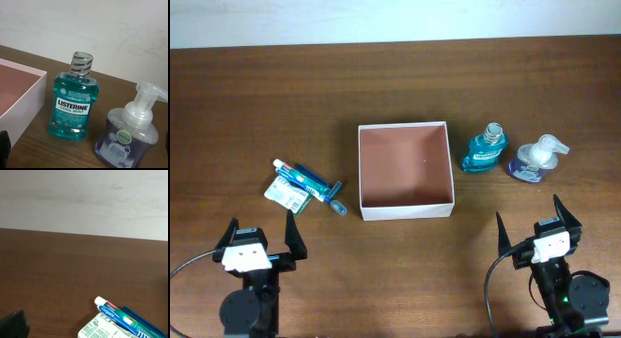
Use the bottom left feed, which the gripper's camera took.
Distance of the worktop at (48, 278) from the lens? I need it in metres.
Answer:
About 0.419m.
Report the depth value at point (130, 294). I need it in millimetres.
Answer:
I'd estimate 356mm.
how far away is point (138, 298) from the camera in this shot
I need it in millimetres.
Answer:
The camera is 342mm from point (138, 298).
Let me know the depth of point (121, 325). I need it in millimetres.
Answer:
That's 266mm.
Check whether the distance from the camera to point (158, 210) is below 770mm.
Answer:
yep
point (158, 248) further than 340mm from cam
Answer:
yep
